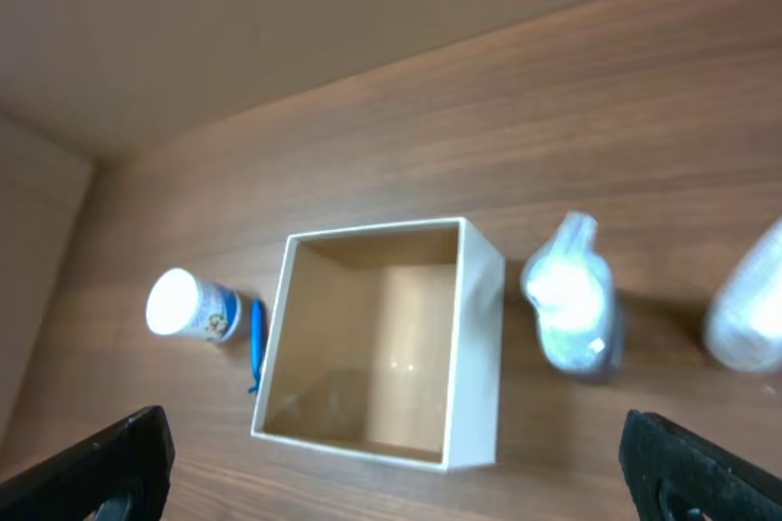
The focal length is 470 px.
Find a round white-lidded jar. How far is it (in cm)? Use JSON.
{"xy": [191, 308], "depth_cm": 55.0}
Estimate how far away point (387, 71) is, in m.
0.66
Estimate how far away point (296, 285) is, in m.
0.46
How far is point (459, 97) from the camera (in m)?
0.57
